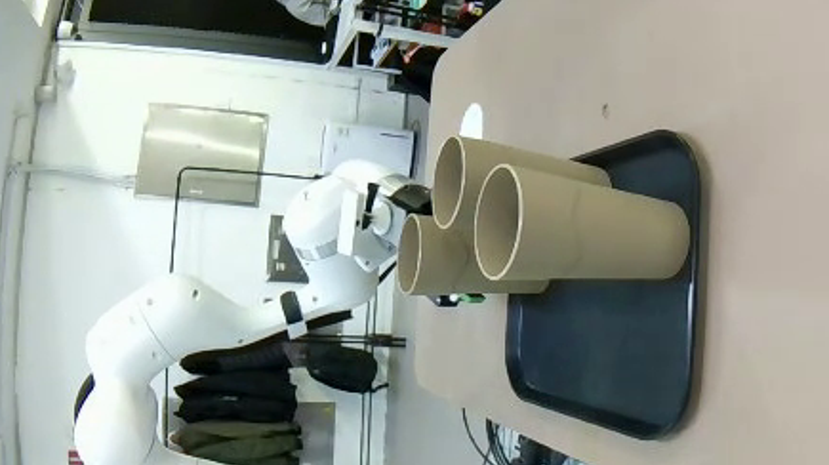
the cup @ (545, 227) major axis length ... 17.1 centimetres
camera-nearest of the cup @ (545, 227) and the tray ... the cup
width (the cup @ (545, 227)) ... 7.1 centimetres
